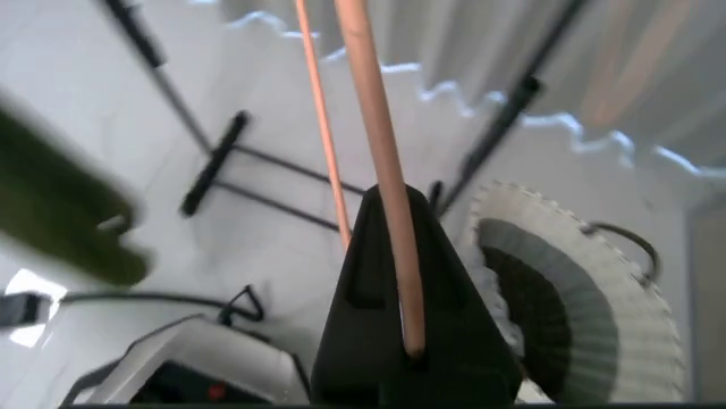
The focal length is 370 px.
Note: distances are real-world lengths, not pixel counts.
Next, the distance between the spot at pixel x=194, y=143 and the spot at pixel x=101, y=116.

0.37 meters

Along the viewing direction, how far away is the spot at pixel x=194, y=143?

1.27 meters

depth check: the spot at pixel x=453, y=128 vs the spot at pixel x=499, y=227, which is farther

the spot at pixel x=453, y=128

